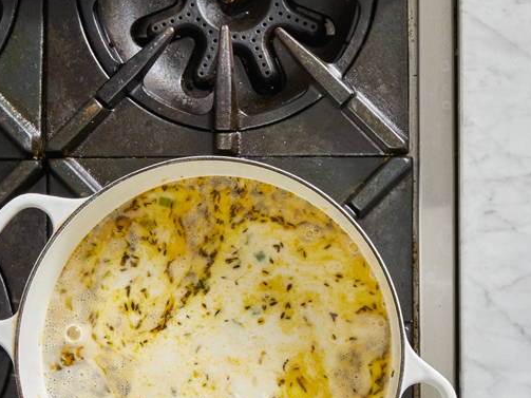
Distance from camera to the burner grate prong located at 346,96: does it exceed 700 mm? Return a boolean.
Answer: True
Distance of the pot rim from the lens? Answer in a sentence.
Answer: In this image, the depth of the pot rim is roughly 808 mm.
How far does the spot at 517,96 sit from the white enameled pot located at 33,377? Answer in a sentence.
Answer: The white enameled pot located at 33,377 and the spot at 517,96 are 415 mm apart.
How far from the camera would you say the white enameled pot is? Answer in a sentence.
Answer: By my estimate, the white enameled pot is 843 mm from the camera.
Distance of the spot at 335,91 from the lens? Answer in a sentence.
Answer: From the lens, the spot at 335,91 is about 873 mm away.
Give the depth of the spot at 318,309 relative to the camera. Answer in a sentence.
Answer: The spot at 318,309 appears at a camera distance of 864 mm.
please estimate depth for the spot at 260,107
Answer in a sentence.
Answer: Relative to the camera, the spot at 260,107 sits at a depth of 906 mm.
